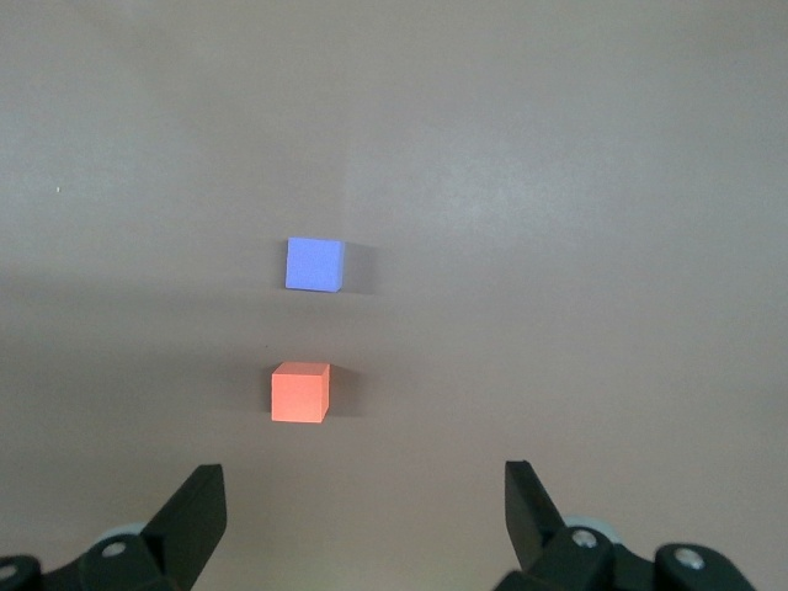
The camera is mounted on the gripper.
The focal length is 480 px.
> Not the length, the width: how wide is the orange block? No need to be exact.
7 cm.
> Camera distance of the orange block? No need to be exact.
58 cm.
